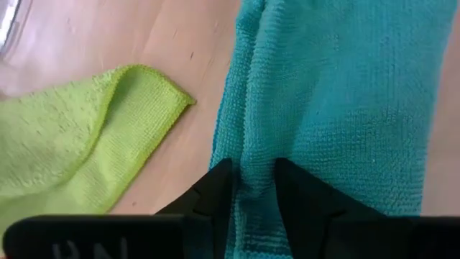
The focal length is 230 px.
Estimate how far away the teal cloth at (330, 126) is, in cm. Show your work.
Real span ~ 8.9 cm
Edges: (220, 107), (426, 143)
Span in the image = sqrt((426 - 220)**2 + (143 - 107)**2) = 209 px
Depth = focal length * real span / span in the image = 230 * 8.9 / 209 = 9.8 cm
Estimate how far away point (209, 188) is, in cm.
7.4
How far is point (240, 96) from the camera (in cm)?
11.2
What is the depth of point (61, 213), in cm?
14.4
